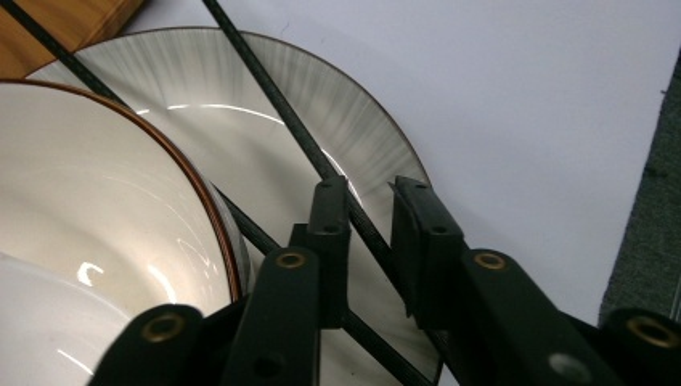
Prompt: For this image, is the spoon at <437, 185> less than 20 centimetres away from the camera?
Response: spoon not visible

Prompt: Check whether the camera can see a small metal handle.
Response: no

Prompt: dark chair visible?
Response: no

Prompt: How far is the bowl at <97, 200> from me, looking through this camera? Say it as you would aloud.
Response: eleven centimetres

